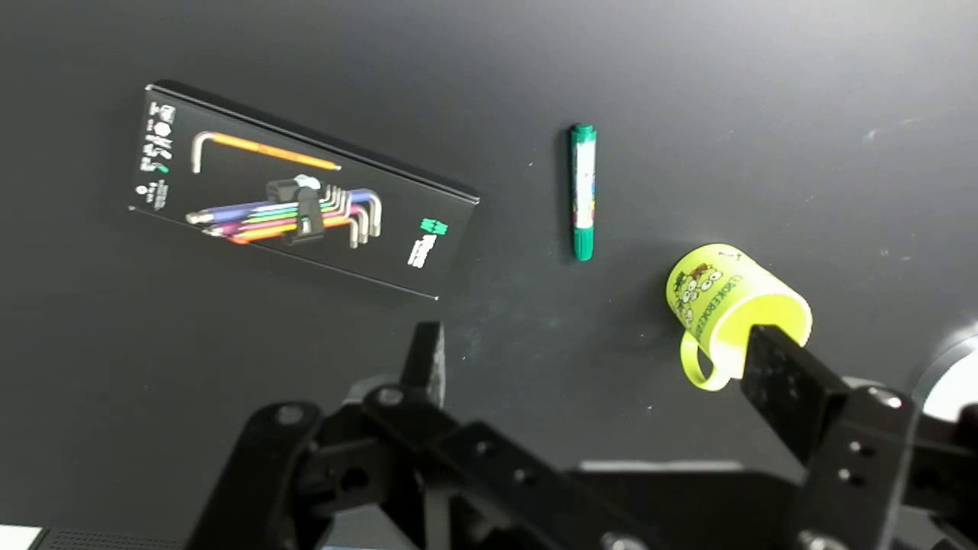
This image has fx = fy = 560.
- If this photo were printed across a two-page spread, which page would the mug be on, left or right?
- right
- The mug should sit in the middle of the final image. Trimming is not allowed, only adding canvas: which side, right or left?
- right
